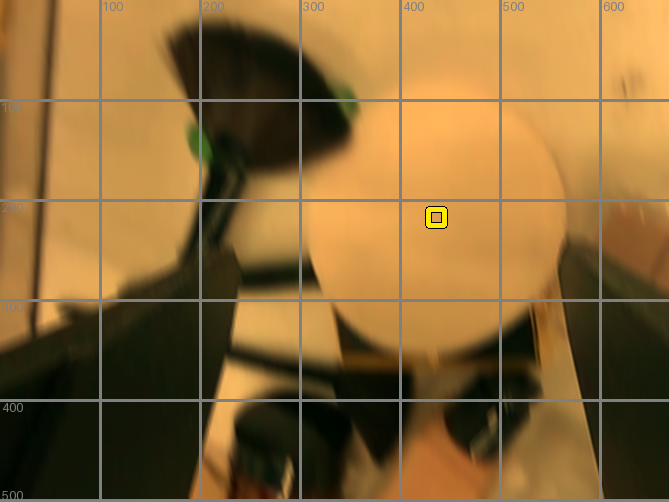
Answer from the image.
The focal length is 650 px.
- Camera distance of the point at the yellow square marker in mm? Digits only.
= 199
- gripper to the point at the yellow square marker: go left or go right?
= right
